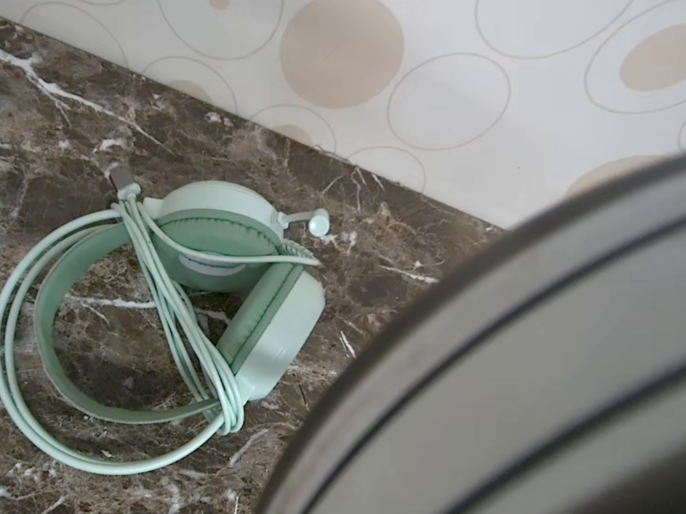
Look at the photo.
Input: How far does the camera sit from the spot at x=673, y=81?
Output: approximately 45.5 cm
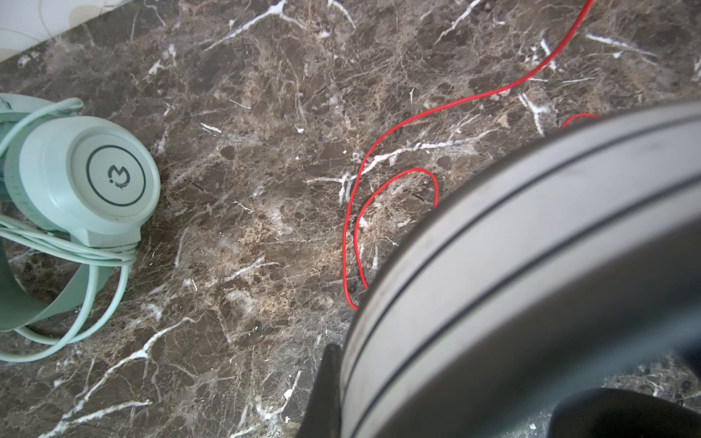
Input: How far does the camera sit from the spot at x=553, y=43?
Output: approximately 29.6 cm
